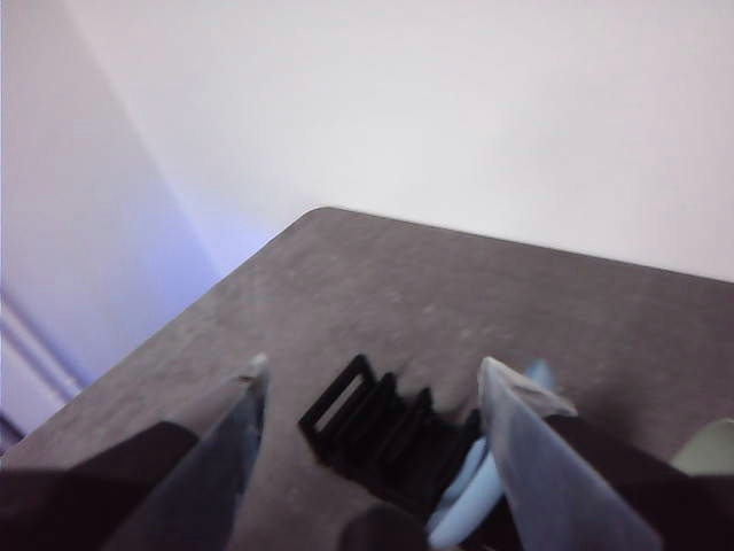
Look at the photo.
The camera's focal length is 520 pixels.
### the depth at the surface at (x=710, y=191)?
0.634m.

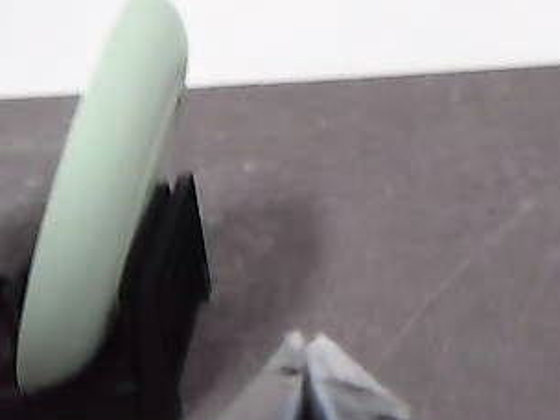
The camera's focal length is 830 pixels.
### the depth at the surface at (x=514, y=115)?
0.673m.

